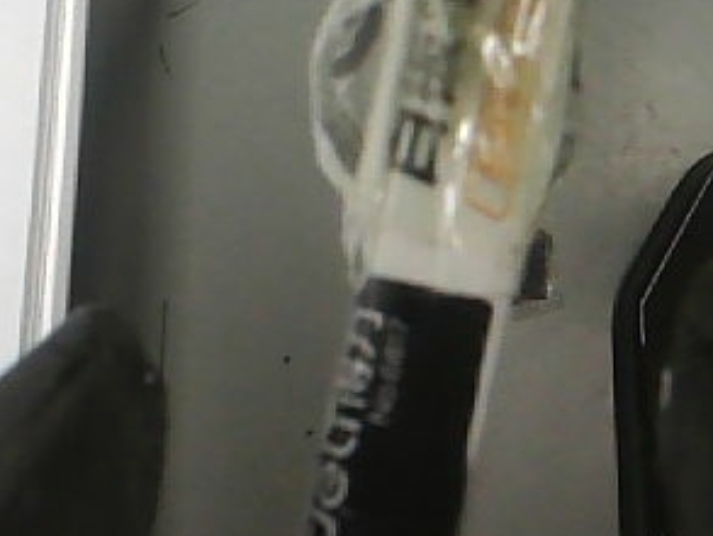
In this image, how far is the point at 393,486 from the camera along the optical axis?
4.22 inches

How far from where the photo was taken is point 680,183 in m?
1.07

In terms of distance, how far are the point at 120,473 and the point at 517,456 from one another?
1.00m

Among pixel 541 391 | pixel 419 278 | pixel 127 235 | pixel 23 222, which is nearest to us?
pixel 419 278

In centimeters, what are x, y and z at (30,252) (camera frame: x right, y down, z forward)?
(-11.8, -0.6, 44.2)

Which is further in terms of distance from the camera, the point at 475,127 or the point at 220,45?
the point at 220,45

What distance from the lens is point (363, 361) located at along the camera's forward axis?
0.356 feet

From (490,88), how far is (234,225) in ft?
3.48

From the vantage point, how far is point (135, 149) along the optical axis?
118.6 cm

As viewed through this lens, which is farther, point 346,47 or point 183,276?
point 183,276

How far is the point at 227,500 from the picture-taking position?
1.13 metres

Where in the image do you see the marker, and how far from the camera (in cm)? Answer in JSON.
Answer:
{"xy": [412, 422], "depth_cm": 10.7}

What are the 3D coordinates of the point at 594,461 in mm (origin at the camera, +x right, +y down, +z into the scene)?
(212, 170, 1082)

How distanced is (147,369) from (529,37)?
1.91 inches

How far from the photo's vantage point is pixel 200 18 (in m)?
1.20

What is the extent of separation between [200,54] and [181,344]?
0.29 meters

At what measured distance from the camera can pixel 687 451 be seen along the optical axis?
113 mm

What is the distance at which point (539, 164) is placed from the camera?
11.0cm
